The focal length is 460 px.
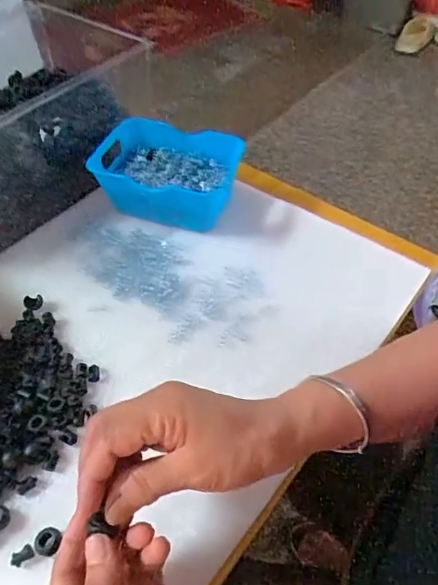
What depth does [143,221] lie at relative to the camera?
0.522 meters

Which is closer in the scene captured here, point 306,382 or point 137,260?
point 306,382

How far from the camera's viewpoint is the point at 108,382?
41.0 centimetres

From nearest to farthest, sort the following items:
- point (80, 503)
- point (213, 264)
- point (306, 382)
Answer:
point (80, 503)
point (306, 382)
point (213, 264)

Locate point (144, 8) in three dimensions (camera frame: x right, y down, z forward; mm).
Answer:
(-76, -289, 473)

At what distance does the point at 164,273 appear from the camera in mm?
475

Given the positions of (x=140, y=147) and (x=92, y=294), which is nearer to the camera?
(x=92, y=294)

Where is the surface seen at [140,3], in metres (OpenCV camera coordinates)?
(-0.079, -0.291, 0.470)

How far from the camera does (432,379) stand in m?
0.324

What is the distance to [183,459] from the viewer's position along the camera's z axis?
261mm

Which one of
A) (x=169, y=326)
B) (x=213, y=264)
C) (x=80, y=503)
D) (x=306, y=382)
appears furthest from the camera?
(x=213, y=264)

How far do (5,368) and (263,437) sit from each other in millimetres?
251

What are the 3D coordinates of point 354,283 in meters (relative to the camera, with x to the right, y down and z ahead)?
(0.137, -0.009, 0.470)

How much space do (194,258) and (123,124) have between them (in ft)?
0.575

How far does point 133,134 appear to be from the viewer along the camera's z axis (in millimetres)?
526

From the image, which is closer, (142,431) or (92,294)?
(142,431)

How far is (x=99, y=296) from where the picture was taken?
0.465 metres

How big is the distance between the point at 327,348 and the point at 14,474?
28.5 cm

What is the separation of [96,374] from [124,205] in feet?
0.656

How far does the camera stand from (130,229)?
517 mm

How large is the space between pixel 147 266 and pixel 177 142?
0.157 meters

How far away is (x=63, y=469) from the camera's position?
363mm

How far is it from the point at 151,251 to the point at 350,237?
21.3 cm
